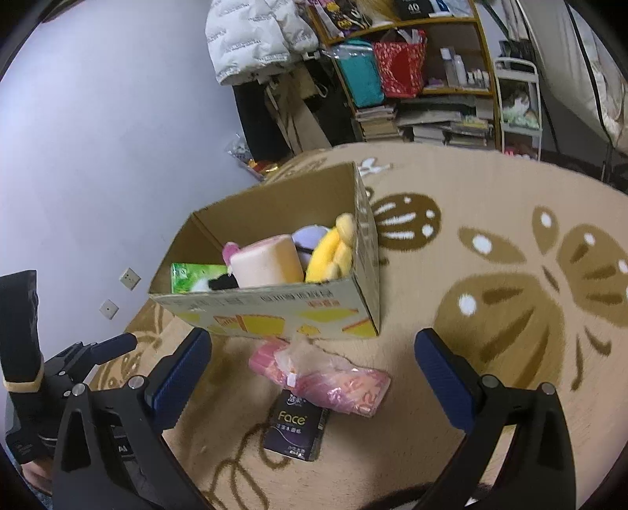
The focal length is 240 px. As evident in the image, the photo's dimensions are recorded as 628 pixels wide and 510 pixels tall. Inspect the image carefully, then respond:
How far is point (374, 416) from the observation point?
17.3 centimetres

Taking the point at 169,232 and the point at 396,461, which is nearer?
the point at 396,461

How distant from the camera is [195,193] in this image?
113.1 cm

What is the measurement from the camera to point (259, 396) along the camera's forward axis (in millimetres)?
223

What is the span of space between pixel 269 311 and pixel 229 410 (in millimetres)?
138

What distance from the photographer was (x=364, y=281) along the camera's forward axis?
0.172 metres

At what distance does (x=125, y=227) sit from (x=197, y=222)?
0.930 metres

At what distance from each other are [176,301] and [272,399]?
5.56 inches

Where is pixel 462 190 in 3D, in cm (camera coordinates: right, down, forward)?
(22.2, -10.3, 30.1)

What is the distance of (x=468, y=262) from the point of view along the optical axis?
228 millimetres

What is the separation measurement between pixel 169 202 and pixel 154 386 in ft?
4.030

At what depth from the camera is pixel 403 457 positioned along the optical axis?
13.9 centimetres

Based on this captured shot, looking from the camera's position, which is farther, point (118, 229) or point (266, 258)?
point (118, 229)

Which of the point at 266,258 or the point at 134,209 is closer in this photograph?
the point at 266,258

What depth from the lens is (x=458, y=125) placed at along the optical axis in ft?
2.596

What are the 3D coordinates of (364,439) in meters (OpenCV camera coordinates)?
(0.044, 0.153, 0.161)

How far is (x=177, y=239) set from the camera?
11.39 inches

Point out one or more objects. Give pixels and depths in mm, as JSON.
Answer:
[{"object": "pink wrapped pack", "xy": [326, 377], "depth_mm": 185}, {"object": "dark Face tissue pack", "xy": [294, 428], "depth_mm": 171}]
